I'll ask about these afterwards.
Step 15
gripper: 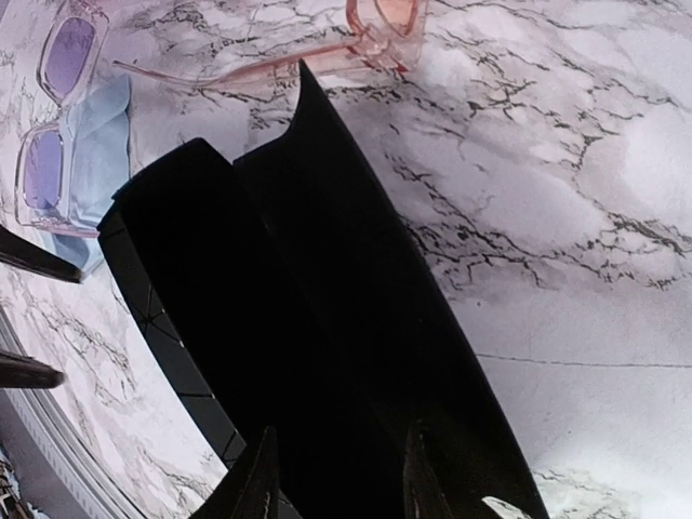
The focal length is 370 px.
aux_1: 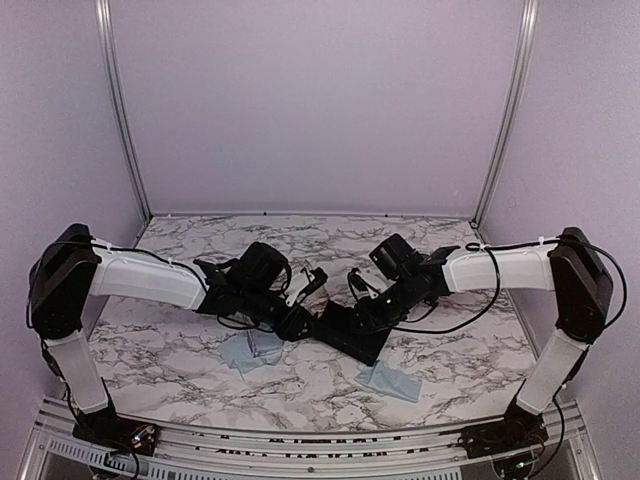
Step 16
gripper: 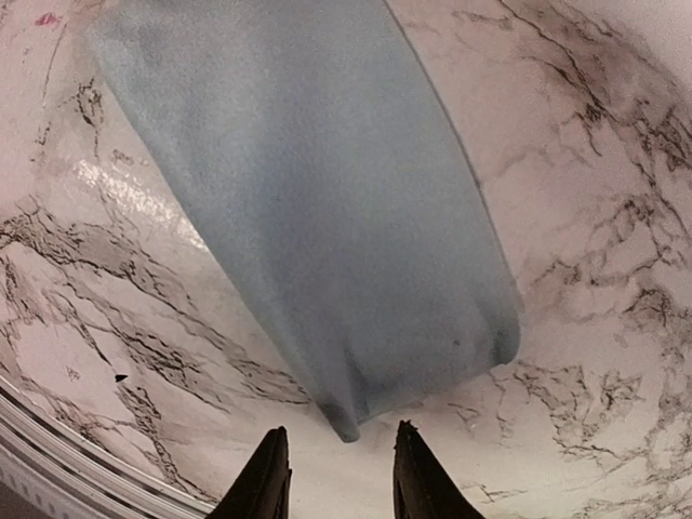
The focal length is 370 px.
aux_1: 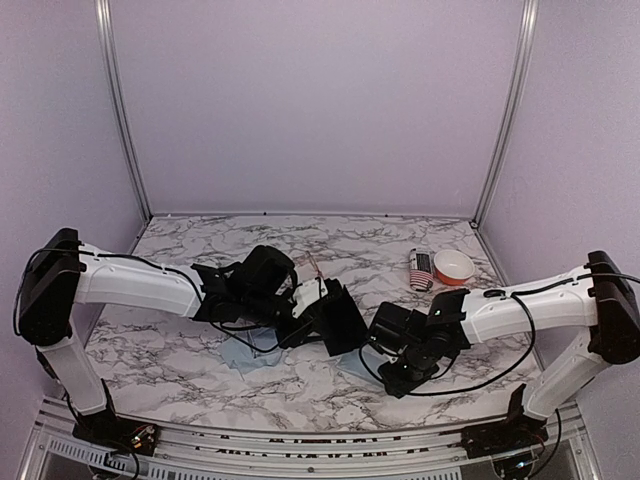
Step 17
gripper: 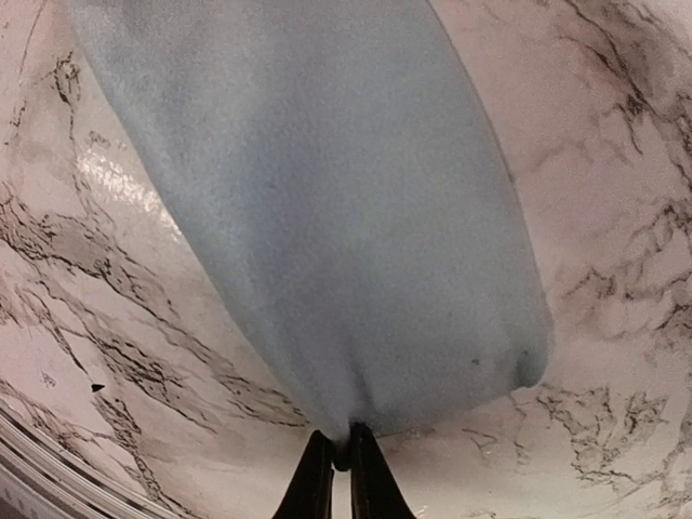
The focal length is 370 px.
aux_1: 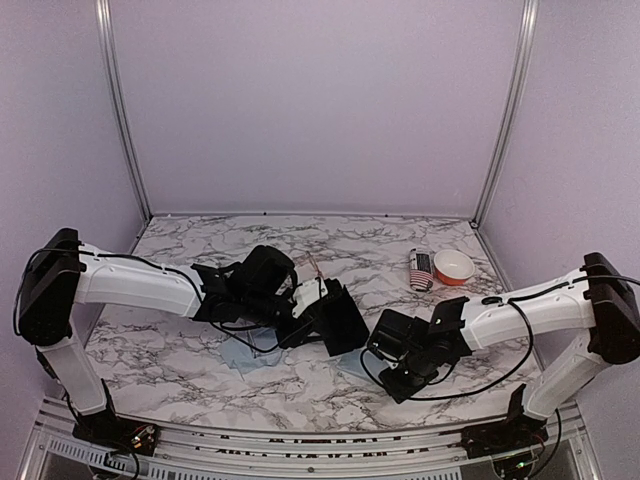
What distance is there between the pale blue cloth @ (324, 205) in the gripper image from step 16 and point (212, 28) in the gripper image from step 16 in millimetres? 53 mm.
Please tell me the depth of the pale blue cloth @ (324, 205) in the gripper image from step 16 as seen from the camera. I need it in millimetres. 89 mm.
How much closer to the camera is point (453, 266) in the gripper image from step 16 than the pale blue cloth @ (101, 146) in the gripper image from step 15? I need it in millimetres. 96 mm.
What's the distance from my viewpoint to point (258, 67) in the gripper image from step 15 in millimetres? 145 mm.
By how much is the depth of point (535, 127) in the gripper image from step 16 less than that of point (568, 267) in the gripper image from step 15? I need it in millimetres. 26 mm.
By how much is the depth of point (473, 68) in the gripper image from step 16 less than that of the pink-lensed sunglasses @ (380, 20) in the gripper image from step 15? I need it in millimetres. 46 mm.
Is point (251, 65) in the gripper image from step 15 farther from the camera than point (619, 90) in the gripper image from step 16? Yes.
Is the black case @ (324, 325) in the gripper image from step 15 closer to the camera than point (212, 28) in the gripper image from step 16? No.
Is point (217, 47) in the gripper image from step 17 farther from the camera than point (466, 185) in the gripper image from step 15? No.
